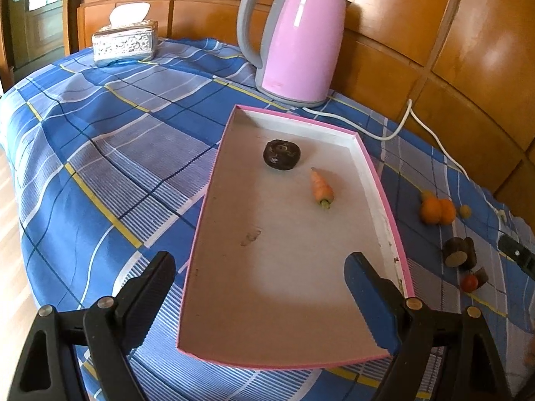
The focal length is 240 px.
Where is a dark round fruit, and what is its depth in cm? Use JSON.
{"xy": [281, 154], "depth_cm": 26.5}
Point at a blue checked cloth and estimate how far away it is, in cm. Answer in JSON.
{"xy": [110, 151], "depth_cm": 25.1}
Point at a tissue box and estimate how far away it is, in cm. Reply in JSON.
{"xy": [136, 42], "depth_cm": 44.4}
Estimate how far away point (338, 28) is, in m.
0.32
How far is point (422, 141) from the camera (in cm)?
45.0
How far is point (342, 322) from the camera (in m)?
0.17
